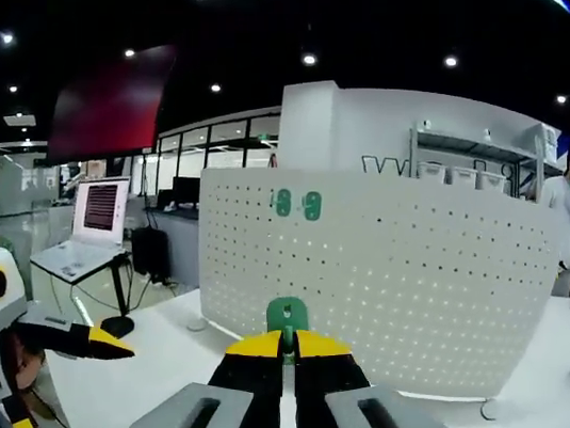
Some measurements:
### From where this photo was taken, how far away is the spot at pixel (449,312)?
I'd say 0.24 m.

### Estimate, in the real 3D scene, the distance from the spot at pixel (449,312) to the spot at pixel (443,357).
0.09 m or so.

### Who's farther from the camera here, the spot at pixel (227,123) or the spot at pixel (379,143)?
Farther: the spot at pixel (227,123)

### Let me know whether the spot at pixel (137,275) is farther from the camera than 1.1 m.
yes

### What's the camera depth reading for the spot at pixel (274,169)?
The spot at pixel (274,169) sits about 0.38 m away.

